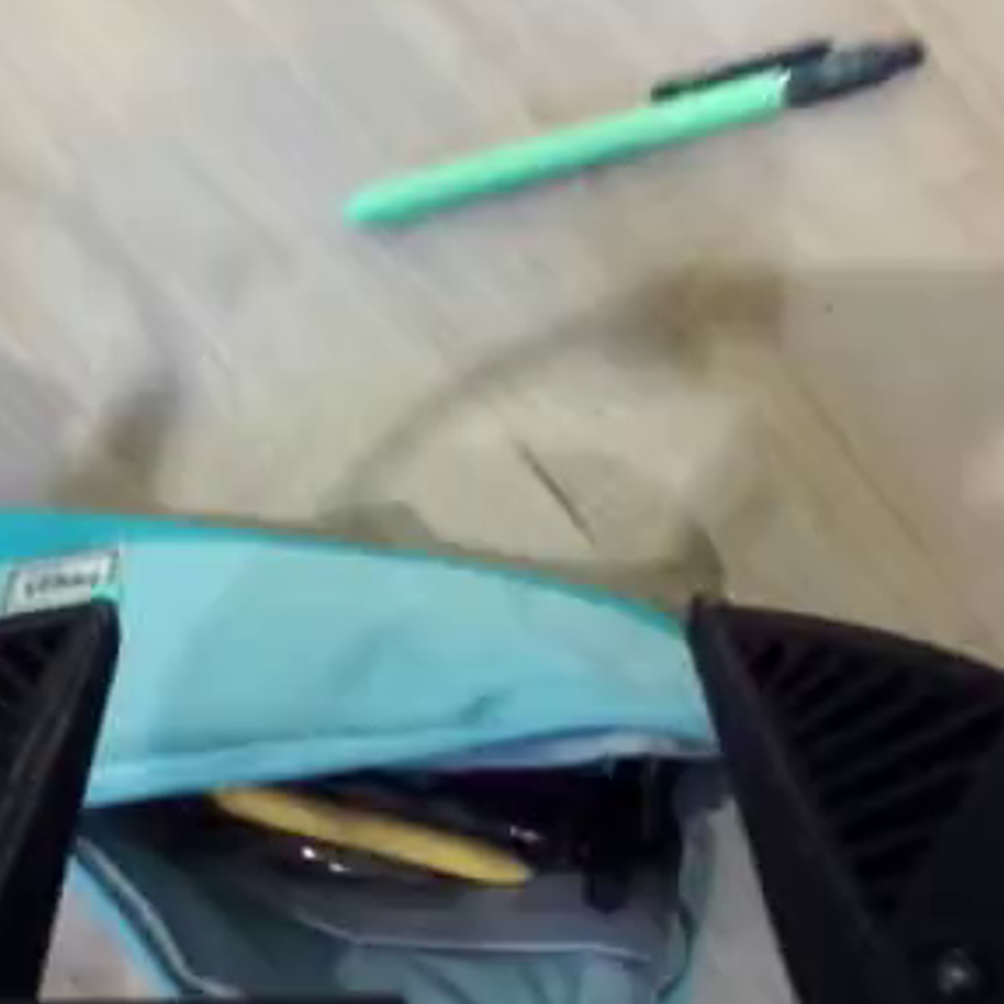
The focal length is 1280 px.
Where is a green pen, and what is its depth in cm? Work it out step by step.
Pixel: (816, 71)
Endpoints: (347, 205), (919, 42)
Span in the image = √((919 - 347)² + (205 - 42)²) = 595 px
True span ≈ 14.5 cm
Distance from the camera = focal length × true span / span in the image = 1280 × 14.5 / 595 = 31.2 cm
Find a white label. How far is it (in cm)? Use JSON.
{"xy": [78, 575], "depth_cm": 33.1}
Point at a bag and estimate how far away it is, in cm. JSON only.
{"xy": [327, 659], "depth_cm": 29.4}
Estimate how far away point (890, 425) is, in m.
0.33
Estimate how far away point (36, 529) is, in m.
0.35
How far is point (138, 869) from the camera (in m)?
0.30
